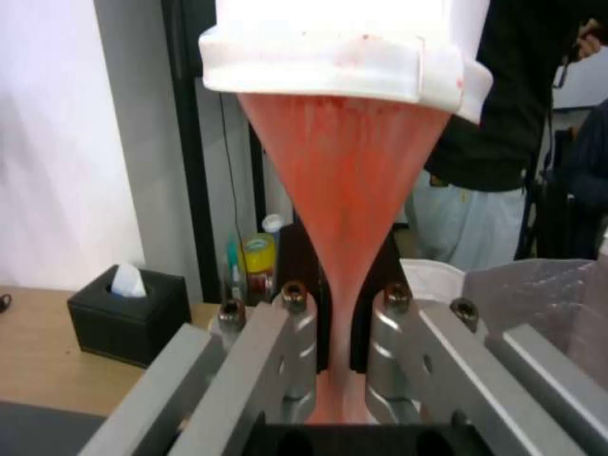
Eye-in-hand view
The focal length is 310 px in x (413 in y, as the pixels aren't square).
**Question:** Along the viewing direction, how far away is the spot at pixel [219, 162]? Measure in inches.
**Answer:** 41.8 inches.

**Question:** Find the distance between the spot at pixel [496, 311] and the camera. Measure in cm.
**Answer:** The camera is 27.0 centimetres from the spot at pixel [496, 311].

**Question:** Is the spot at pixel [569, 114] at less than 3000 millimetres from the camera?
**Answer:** yes

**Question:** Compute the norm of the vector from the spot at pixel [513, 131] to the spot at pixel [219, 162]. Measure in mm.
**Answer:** roughly 863 millimetres

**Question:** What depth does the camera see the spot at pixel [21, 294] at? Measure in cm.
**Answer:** Around 83.1 centimetres.

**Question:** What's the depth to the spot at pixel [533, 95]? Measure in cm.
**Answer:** I'd say 72.7 centimetres.

